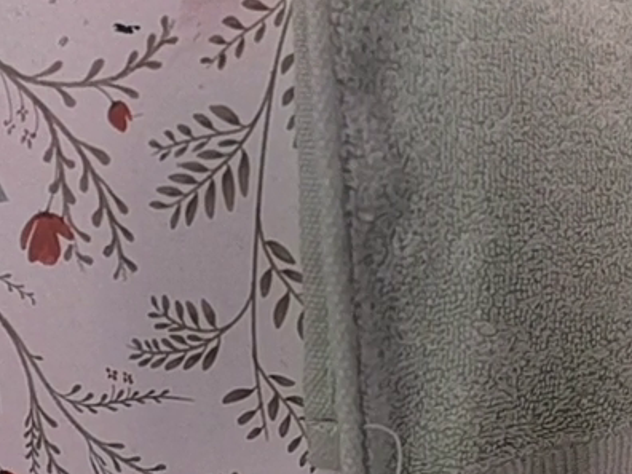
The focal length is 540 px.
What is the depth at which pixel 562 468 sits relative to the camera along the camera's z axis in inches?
5.16

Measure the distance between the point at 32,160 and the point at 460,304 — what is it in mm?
104

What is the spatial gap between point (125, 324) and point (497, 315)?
0.284 ft

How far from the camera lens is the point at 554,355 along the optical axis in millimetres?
126

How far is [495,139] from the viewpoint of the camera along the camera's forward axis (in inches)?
4.70

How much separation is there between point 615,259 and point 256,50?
103 millimetres

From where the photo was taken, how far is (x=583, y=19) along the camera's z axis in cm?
11.9

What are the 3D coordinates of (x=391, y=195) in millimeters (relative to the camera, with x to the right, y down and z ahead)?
(17, -9, 119)

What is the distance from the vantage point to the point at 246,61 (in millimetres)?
117

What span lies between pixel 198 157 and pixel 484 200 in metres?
0.065

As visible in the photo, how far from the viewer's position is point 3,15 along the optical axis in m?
0.109

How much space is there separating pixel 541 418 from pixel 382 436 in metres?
0.043

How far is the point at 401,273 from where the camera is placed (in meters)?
0.121

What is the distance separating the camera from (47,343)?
116 millimetres

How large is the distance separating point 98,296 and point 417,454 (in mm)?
85

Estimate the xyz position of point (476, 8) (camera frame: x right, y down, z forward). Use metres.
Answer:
(0.037, -0.054, 0.116)

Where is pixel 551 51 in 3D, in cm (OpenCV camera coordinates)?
(5.7, -4.6, 11.9)

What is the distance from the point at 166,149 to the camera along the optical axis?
0.117m
